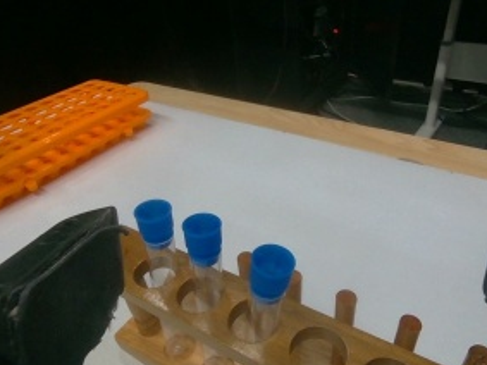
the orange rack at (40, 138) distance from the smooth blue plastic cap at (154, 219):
32.8 centimetres
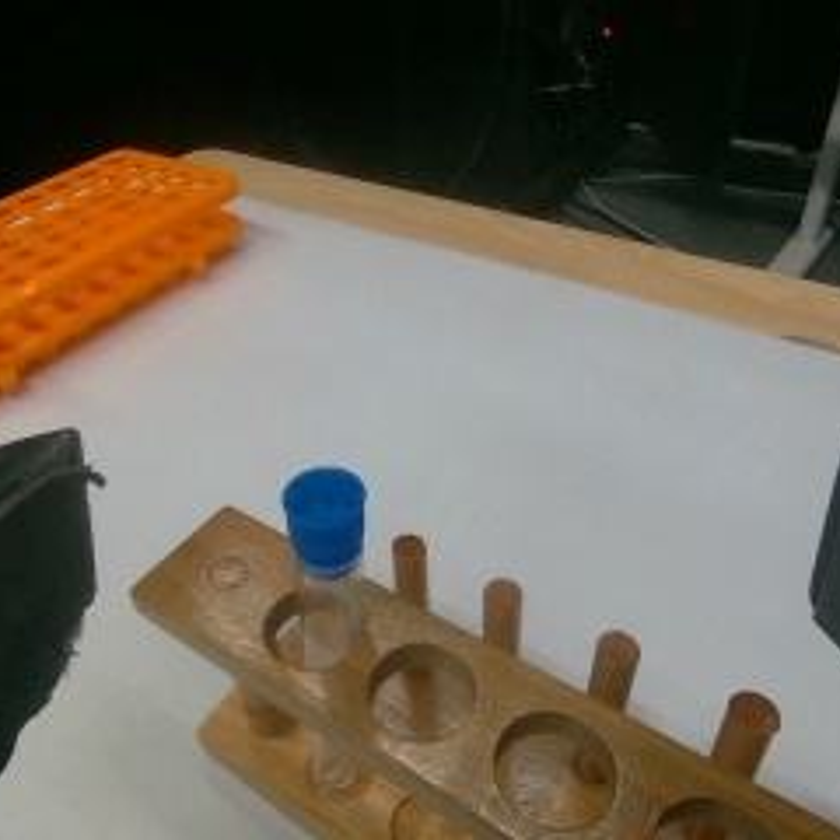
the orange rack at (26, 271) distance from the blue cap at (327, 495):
32.3 centimetres
